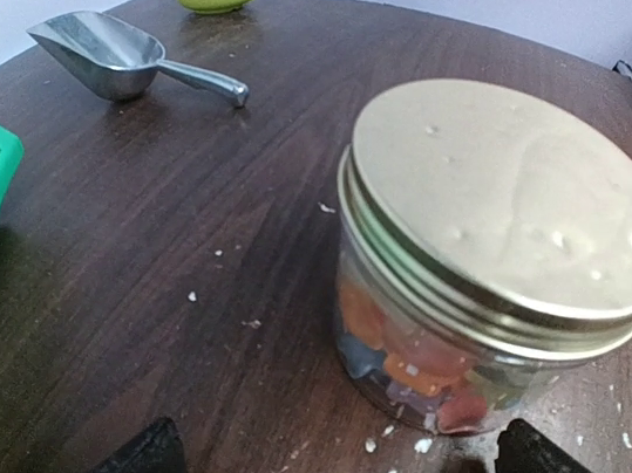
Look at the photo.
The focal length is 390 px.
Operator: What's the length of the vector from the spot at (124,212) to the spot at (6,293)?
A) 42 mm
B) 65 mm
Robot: B
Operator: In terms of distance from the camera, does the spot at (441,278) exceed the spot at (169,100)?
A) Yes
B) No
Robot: B
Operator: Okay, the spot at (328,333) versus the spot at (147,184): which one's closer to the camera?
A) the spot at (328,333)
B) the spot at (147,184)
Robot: A
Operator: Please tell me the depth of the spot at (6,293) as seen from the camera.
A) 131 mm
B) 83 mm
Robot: A
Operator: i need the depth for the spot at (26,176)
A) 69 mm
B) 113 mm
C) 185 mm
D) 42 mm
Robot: C
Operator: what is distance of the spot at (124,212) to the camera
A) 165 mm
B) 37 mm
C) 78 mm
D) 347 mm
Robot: A
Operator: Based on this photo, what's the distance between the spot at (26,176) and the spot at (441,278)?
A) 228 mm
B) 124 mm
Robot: A
